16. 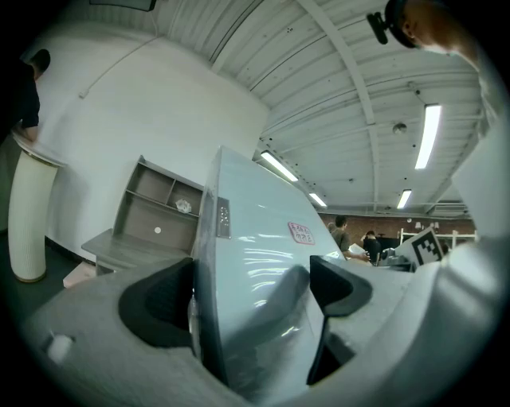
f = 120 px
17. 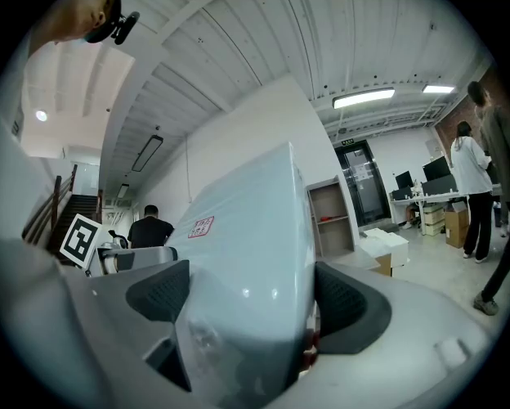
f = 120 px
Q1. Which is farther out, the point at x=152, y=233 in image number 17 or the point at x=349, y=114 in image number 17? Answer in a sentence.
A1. Given the point at x=152, y=233 in image number 17 and the point at x=349, y=114 in image number 17, the farther one from the lens is the point at x=349, y=114 in image number 17.

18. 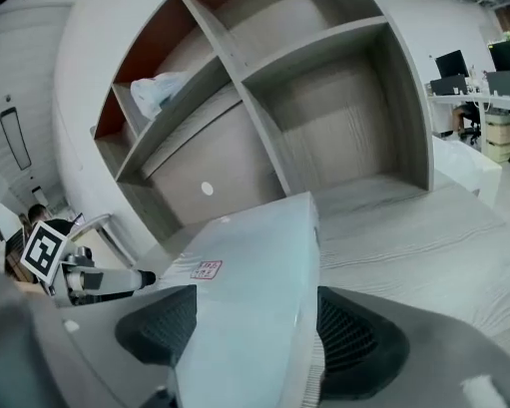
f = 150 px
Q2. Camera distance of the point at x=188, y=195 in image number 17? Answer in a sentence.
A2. The point at x=188, y=195 in image number 17 sits 1830 mm from the camera.

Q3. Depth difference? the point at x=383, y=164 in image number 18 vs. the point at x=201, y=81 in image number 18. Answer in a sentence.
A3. Measured from the camera, the point at x=383, y=164 in image number 18 sits behind the point at x=201, y=81 in image number 18 by 44 mm.

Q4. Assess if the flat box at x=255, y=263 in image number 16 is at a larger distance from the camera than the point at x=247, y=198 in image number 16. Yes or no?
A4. no

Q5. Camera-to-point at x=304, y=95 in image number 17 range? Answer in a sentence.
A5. From where the picture was taken, the point at x=304, y=95 in image number 17 is about 1082 mm away.

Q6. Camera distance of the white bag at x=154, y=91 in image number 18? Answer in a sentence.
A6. From the look of it, the white bag at x=154, y=91 in image number 18 is 226 mm from the camera.

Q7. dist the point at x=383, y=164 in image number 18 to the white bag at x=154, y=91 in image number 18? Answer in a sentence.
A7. Measured in 3D, the distance from the point at x=383, y=164 in image number 18 to the white bag at x=154, y=91 in image number 18 is 514 mm.

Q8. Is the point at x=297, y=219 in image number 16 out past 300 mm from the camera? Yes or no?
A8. no

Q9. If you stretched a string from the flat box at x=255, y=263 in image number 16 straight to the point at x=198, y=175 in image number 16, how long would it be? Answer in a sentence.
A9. Between the flat box at x=255, y=263 in image number 16 and the point at x=198, y=175 in image number 16, the distance is 1130 mm.

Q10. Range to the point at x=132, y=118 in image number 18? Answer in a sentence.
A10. The point at x=132, y=118 in image number 18 lies at roughly 322 mm from the camera.

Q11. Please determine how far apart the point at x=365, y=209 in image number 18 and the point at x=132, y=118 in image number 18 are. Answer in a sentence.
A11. Measured in 3D, the distance from the point at x=365, y=209 in image number 18 to the point at x=132, y=118 in image number 18 is 587 mm.

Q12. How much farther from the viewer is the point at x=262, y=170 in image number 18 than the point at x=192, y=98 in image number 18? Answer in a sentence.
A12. Compared with the point at x=192, y=98 in image number 18, the point at x=262, y=170 in image number 18 is farther from the lens by 121 mm.

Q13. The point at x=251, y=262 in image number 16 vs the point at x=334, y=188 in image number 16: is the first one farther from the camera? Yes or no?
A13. no

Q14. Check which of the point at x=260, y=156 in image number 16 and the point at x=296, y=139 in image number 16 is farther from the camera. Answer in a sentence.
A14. Out of the point at x=260, y=156 in image number 16 and the point at x=296, y=139 in image number 16, the one further from the camera is the point at x=260, y=156 in image number 16.

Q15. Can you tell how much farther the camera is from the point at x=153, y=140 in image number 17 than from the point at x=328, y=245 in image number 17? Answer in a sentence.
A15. Compared with the point at x=328, y=245 in image number 17, the point at x=153, y=140 in image number 17 is farther from the lens by 463 mm.

